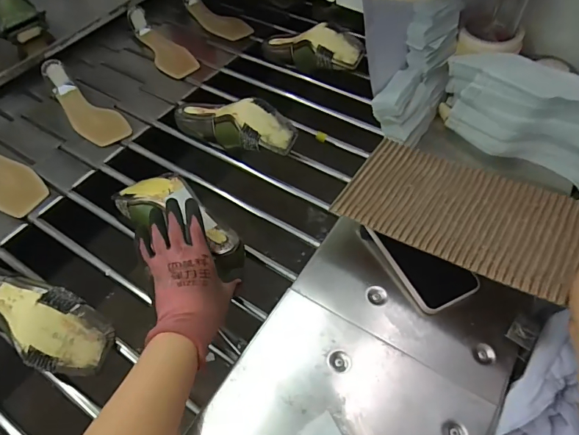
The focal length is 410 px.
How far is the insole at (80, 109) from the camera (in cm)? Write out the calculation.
Edge pixels: (41, 65), (126, 138)
True size ~ 20.0 cm
Size in pixels = sqrt((126 - 41)**2 + (138 - 65)**2) = 112 px
Depth = focal length * true size / size in pixels = 410 * 20.0 / 112 = 73.2 cm
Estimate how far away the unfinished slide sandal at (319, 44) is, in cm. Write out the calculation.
Edge pixels: (262, 49), (363, 45)
True size ~ 19.3 cm
Size in pixels = sqrt((363 - 262)**2 + (49 - 45)**2) = 101 px
Depth = focal length * true size / size in pixels = 410 * 19.3 / 101 = 78.3 cm
